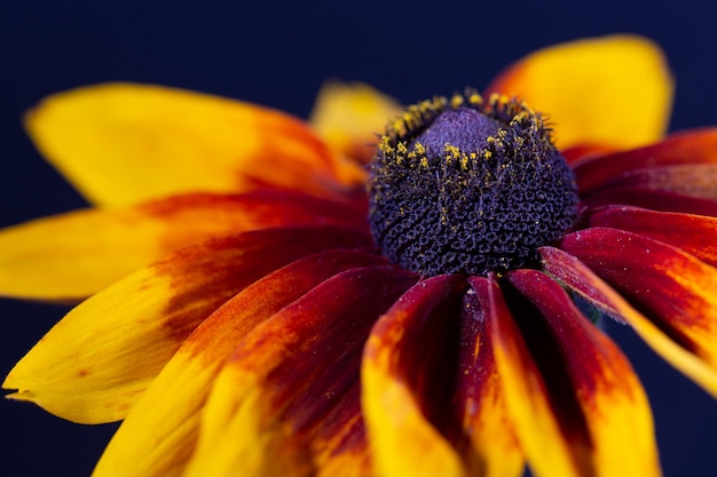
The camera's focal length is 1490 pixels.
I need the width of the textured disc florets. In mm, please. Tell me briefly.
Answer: That'd be about 16 mm.
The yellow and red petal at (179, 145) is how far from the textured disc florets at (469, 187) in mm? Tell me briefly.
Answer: Best guess: 39 mm.
